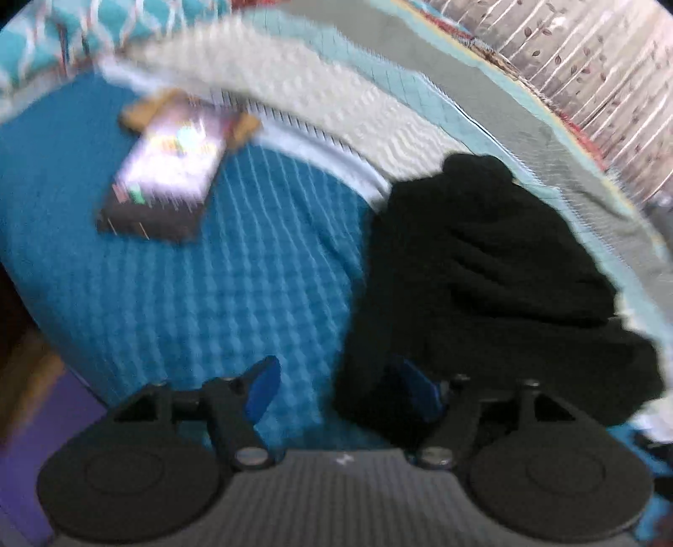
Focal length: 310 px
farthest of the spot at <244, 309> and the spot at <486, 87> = spot at <486, 87>
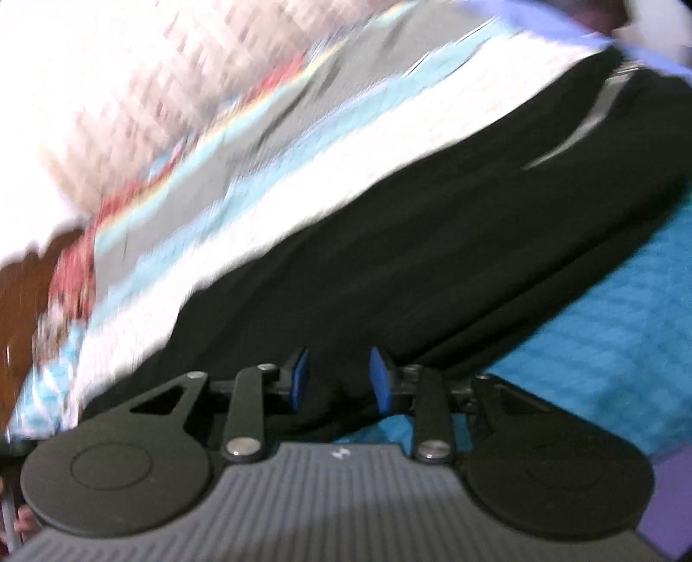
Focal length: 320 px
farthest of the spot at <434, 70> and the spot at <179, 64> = spot at <179, 64>
